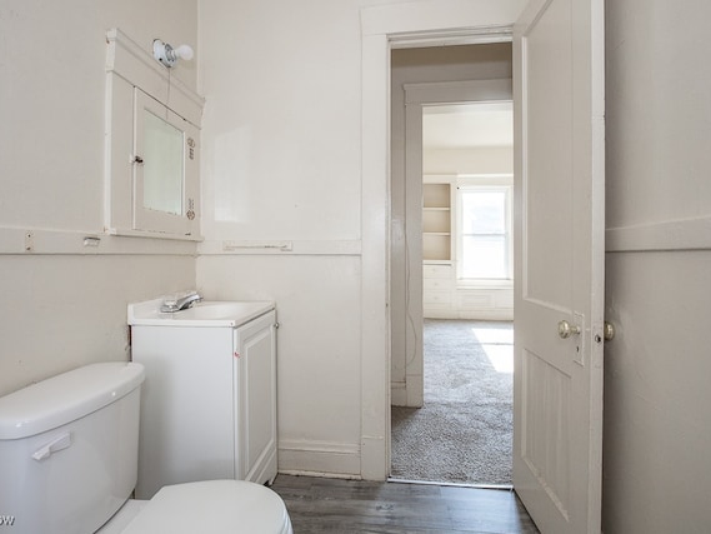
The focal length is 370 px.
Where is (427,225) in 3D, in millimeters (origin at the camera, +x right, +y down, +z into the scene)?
(1224, -701, 6259)

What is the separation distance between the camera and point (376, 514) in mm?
1567

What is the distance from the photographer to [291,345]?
74.8 inches

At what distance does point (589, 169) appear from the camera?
111cm

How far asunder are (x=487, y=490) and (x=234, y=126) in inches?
87.3

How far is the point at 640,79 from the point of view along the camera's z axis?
1075mm

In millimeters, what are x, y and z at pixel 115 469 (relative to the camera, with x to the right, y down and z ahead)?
(-656, 553, 977)

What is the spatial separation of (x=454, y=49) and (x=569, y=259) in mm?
2103

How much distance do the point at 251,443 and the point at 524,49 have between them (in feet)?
6.71

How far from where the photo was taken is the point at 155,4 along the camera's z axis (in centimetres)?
160

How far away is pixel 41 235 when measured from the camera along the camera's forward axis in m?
1.05

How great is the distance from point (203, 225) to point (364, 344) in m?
1.08

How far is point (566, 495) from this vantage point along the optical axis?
4.15ft

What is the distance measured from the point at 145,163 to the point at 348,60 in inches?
43.3

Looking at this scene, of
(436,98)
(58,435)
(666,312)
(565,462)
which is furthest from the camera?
(436,98)

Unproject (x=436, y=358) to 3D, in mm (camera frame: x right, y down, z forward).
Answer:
(874, 989, 3985)

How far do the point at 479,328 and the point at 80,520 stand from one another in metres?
5.24

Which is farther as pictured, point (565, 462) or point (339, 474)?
point (339, 474)

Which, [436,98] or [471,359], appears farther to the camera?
[471,359]

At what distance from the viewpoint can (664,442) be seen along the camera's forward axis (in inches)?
38.5

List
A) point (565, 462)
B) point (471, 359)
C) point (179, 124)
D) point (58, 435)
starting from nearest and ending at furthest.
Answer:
point (58, 435), point (565, 462), point (179, 124), point (471, 359)

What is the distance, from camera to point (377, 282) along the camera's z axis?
1.83 metres

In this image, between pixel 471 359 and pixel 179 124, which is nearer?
pixel 179 124
